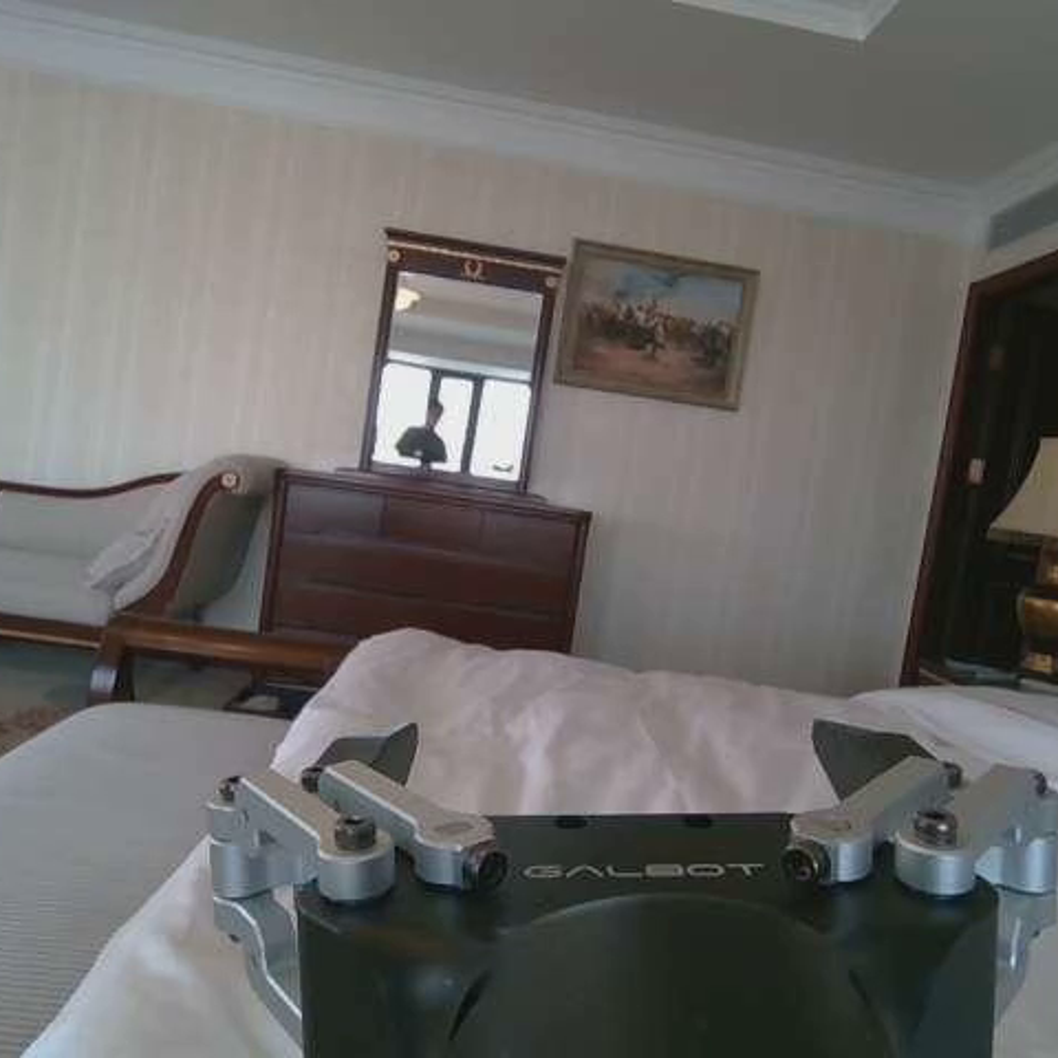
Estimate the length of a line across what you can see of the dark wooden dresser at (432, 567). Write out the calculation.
Actual size ≈ 113.9 cm
Edge pixels: (270, 549), (579, 584)
Size in pixels = sqrt((579 - 270)^2 + (584 - 549)^2) = 311 px
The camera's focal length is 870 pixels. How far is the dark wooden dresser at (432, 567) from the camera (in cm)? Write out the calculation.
Distance = focal length * actual size / size in pixels = 870 * 113.9 / 311 = 318.6 cm
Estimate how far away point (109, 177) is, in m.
3.463
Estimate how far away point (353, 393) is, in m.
3.629
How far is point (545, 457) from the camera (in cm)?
373.5
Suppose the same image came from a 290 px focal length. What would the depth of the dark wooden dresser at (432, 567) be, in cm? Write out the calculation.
Distance = focal length * actual size / size in pixels = 290 * 113.9 / 311 = 106.2 cm
